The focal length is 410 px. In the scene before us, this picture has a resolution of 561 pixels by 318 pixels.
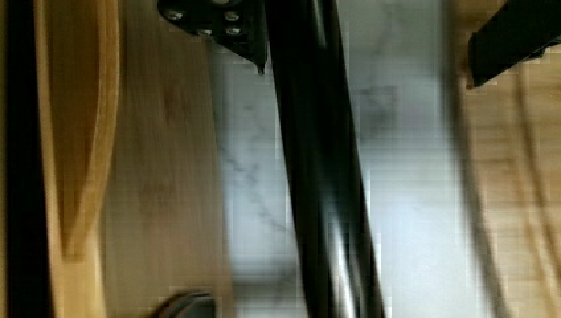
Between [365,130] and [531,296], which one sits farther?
[365,130]

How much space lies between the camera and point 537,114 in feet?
0.571

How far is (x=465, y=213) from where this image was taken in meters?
0.190

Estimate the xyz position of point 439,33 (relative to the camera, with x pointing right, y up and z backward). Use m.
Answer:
(0.074, 0.059, -0.199)

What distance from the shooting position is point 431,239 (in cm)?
19.1

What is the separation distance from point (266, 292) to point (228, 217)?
0.135 ft

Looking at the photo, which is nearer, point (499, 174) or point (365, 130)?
point (499, 174)

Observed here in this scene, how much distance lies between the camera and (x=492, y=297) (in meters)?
0.181

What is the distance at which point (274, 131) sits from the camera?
0.681ft

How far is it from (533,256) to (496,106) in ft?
0.211

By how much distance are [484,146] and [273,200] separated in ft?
0.328

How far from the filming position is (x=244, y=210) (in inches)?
8.12

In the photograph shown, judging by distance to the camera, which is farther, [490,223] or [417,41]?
[417,41]

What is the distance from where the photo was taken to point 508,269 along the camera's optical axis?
0.170 m

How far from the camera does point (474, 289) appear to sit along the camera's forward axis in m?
0.187

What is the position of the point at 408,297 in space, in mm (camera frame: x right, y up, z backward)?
(57, -66, -191)

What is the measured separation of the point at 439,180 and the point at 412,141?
23mm

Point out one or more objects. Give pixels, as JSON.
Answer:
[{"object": "handle", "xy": [318, 164]}]
